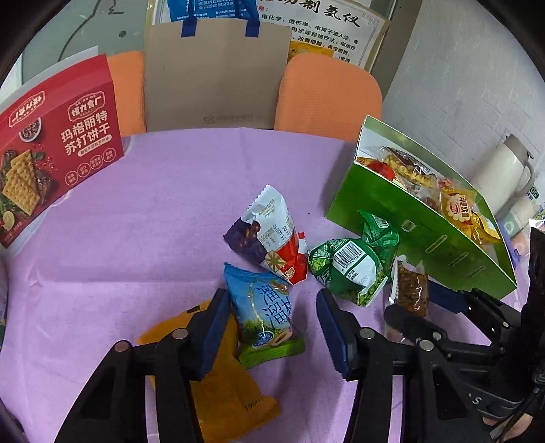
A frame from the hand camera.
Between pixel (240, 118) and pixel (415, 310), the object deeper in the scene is pixel (240, 118).
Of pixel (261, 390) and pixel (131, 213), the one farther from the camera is pixel (131, 213).
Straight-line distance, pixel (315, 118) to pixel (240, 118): 23.4 cm.
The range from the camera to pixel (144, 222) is 15.8 cm.
